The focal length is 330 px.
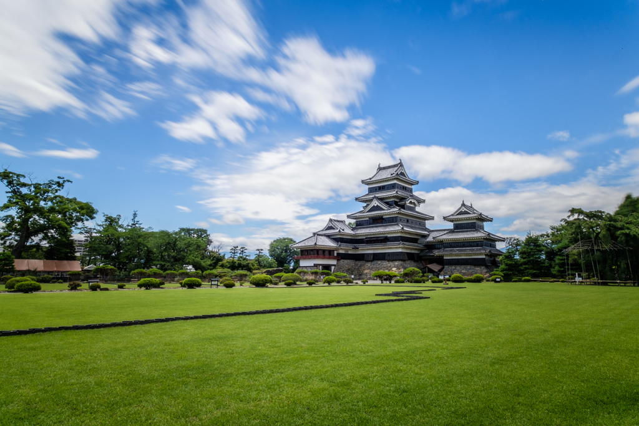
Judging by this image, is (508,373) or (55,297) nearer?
(508,373)

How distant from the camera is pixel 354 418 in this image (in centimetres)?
420

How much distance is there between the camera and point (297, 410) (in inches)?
171

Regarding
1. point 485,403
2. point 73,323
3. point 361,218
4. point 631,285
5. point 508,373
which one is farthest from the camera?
point 361,218

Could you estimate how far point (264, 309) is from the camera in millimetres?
13016

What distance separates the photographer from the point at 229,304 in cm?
1475

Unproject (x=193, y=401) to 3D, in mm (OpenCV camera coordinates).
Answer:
(-1719, 2577, 4562)

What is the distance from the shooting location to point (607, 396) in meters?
4.85

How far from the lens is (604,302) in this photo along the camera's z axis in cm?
1512

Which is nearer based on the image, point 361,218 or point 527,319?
point 527,319

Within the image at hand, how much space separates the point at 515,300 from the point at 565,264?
30610mm

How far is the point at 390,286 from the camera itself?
28.8 meters

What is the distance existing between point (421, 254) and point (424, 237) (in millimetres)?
2658

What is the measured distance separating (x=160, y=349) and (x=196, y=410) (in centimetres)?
313

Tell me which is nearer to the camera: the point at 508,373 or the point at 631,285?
the point at 508,373

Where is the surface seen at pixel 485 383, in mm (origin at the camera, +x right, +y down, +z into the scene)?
(2593, 2666, 5203)

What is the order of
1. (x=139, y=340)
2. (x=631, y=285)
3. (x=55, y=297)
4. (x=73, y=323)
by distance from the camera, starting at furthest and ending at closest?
(x=631, y=285) → (x=55, y=297) → (x=73, y=323) → (x=139, y=340)

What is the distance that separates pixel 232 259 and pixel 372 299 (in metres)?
41.8

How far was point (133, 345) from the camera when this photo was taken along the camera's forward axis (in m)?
7.27

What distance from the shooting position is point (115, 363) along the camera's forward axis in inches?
239

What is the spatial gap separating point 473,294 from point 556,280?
22.3 meters

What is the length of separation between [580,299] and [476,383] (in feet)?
50.6

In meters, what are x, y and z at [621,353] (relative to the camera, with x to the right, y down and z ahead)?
(6.14, 2.86, 6.79)
